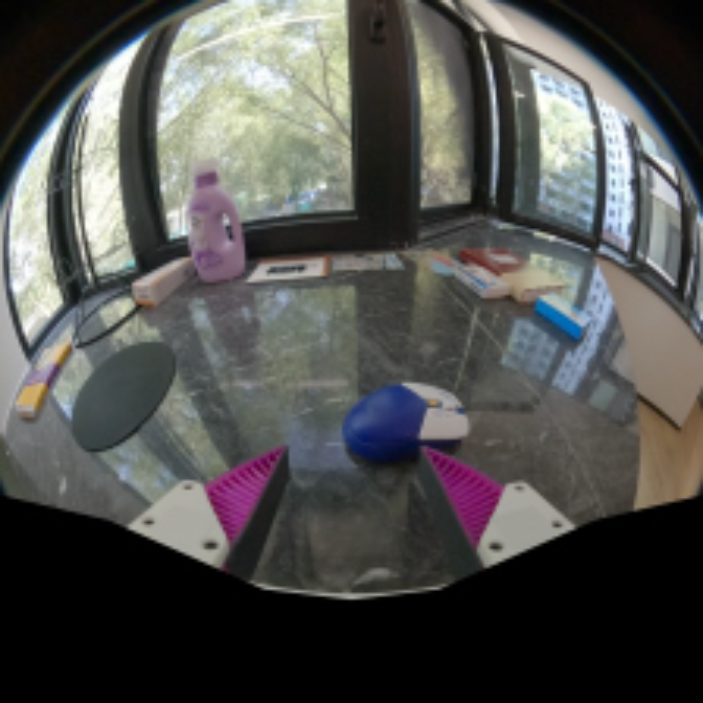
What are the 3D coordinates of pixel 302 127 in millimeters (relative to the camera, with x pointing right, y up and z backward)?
(-114, 519, -468)

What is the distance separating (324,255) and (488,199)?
0.89 meters

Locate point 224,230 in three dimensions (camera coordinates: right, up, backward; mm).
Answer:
(-266, 250, -490)

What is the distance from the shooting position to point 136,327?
405 mm

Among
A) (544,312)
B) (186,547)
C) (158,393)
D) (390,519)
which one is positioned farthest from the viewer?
(544,312)

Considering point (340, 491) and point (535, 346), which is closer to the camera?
point (340, 491)

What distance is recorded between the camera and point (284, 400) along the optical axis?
270mm

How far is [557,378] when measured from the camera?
275 millimetres

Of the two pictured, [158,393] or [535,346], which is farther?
[535,346]

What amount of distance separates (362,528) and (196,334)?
35.5 centimetres

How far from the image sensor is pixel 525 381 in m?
0.28

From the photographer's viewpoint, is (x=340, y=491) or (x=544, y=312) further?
(x=544, y=312)

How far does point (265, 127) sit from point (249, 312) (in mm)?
470

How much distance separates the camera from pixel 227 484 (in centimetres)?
10.4

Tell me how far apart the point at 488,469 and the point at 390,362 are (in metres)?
0.16

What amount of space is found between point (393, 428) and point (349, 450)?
0.168 feet

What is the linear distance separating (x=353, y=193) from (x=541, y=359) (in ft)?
1.72

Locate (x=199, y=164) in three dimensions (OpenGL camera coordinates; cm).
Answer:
(-29.6, 36.1, -37.3)

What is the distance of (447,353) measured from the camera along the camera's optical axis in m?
0.32

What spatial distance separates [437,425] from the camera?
20.4 centimetres

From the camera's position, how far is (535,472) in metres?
0.19

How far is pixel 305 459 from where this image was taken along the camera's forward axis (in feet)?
0.71

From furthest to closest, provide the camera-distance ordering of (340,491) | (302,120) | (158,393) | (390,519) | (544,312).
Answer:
1. (302,120)
2. (544,312)
3. (158,393)
4. (340,491)
5. (390,519)
